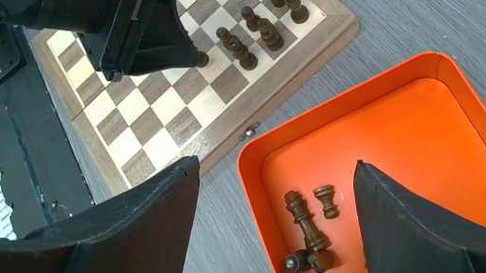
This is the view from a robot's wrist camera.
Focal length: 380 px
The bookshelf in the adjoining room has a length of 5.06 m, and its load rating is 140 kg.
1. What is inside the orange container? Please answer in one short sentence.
Dark brown chess pieces are inside the orange container.
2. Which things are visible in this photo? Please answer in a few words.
Chessboard, chess pieces, orange tray, robot grippers, grey surface
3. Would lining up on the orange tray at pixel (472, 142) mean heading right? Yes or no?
Yes
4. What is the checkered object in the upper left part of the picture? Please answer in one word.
Chessboard
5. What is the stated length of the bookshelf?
The stated length of the bookshelf is 5.06 m.
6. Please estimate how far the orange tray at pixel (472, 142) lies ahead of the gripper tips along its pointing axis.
About 9.9 cm
